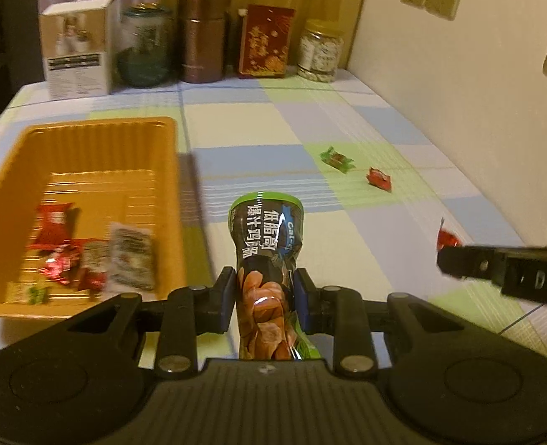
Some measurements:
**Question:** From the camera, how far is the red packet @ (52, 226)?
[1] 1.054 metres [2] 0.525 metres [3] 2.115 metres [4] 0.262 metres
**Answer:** [4] 0.262 metres

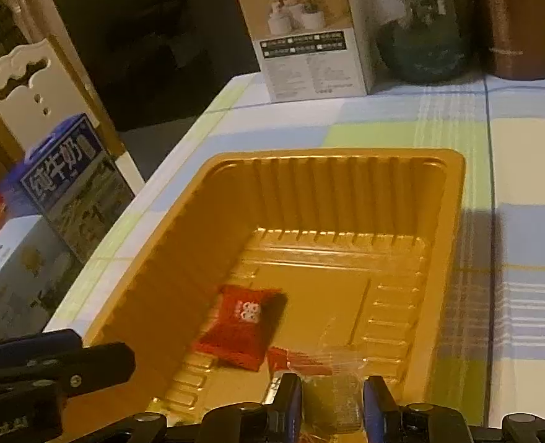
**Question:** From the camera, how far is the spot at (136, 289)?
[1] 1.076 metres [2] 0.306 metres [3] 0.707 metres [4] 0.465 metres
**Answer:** [2] 0.306 metres

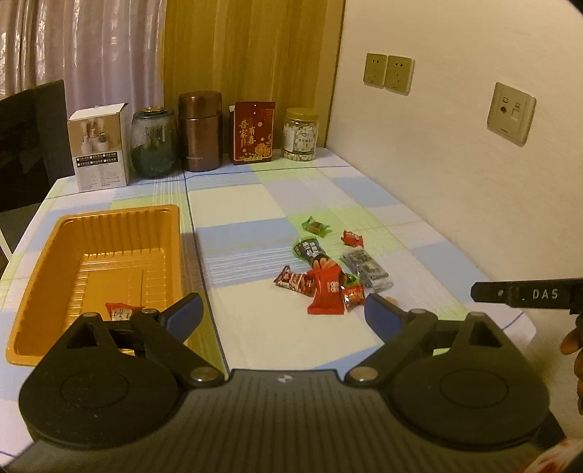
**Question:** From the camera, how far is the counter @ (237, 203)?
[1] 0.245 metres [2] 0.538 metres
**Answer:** [2] 0.538 metres

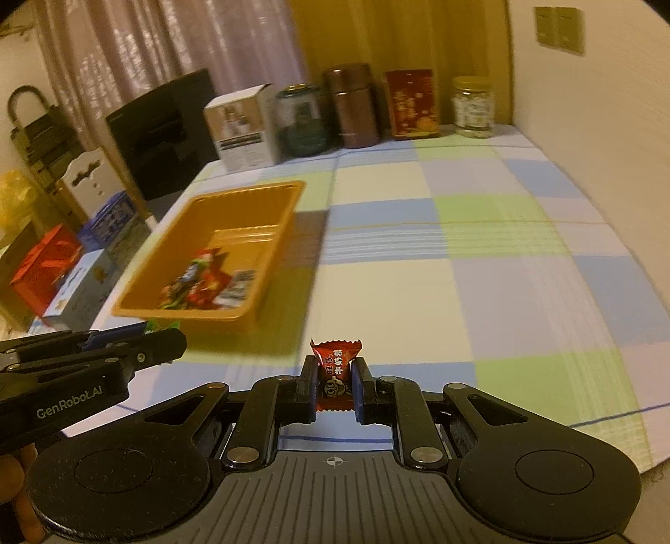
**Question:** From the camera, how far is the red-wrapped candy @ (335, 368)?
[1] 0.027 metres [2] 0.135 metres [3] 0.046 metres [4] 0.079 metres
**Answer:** [2] 0.135 metres

